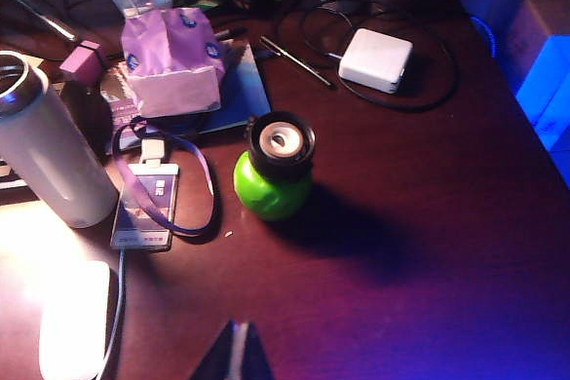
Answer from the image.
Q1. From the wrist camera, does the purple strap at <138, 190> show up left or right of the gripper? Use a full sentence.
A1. The side of the gripper that the purple strap at <138, 190> is on is the left.

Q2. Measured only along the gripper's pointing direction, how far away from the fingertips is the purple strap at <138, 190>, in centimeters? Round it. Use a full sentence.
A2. Counting only the direction the gripper points, the purple strap at <138, 190> is ahead of the jaw tips by 35 centimeters.

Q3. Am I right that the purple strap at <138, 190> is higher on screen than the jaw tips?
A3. Yes.

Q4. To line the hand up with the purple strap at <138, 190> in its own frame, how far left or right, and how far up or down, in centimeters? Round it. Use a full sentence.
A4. The sideways and vertical offset from the gripper's axis to the purple strap at <138, 190> is 16 centimeters left and 20 centimeters down.

